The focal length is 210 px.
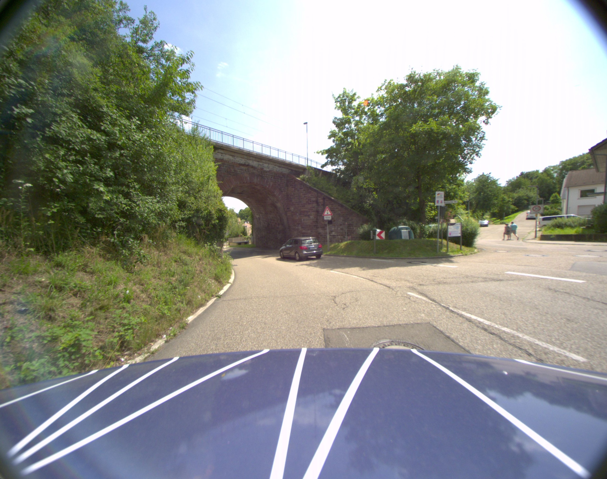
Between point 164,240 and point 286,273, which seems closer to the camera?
point 164,240

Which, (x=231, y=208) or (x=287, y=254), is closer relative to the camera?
(x=287, y=254)

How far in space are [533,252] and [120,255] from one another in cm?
1820

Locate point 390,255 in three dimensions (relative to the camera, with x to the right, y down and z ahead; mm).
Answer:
(5101, 801, 12613)

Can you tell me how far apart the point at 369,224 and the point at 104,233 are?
14.8 meters

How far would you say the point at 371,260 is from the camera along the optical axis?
41.7ft

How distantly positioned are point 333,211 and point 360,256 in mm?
8808

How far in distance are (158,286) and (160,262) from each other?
155 cm

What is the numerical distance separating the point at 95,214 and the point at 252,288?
481cm

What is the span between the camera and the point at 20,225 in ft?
11.1

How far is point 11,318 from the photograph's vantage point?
95.3 inches

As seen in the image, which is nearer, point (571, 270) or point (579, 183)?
point (571, 270)

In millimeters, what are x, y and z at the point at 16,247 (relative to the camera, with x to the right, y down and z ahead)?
(-4328, 88, 3205)

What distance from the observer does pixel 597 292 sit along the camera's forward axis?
480 cm

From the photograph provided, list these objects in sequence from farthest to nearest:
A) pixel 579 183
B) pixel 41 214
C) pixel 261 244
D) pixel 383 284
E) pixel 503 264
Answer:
pixel 579 183, pixel 261 244, pixel 503 264, pixel 383 284, pixel 41 214

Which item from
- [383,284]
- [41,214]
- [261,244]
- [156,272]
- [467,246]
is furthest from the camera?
[261,244]

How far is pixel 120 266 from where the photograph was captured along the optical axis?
14.3 feet

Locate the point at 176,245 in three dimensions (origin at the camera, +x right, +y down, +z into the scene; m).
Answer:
(-4.65, 0.12, 7.73)

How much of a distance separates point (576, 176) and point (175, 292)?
62.2 metres

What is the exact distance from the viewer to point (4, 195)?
344cm

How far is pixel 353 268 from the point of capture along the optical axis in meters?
10.3

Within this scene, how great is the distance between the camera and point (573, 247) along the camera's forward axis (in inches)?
515

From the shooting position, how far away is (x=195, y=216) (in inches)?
345
